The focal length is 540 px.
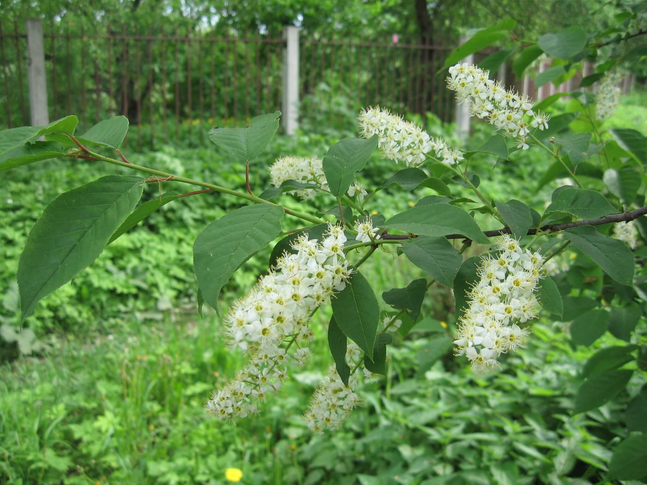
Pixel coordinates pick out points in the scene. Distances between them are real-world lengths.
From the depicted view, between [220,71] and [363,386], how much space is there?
25.2ft

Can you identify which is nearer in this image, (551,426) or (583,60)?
(583,60)

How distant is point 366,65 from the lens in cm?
806

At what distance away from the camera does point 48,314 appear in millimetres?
3084

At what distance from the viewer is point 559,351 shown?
2414mm

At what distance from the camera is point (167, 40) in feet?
19.4

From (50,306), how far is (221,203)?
5.51ft

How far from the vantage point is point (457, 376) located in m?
2.20

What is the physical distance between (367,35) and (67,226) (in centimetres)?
837

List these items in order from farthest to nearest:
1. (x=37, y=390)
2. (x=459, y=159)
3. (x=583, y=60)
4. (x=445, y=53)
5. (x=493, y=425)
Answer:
(x=445, y=53) > (x=37, y=390) > (x=493, y=425) > (x=583, y=60) > (x=459, y=159)

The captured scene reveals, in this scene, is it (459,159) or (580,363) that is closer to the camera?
(459,159)

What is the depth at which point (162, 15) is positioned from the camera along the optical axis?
6141mm

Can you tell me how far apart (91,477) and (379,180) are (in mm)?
4080

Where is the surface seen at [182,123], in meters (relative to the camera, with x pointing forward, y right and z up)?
(7.04, -1.85, 1.56)

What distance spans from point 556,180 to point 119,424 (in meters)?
2.11

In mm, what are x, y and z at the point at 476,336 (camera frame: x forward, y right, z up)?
(611, 174, -106)

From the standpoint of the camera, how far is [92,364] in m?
2.50

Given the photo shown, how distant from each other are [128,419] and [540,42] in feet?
5.98

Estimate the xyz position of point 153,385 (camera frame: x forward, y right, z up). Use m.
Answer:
(2.23, -0.71, -0.59)

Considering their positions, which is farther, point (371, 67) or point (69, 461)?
point (371, 67)

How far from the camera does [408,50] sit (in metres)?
7.42

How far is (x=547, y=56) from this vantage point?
1.28 m

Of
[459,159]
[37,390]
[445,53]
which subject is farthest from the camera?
[445,53]
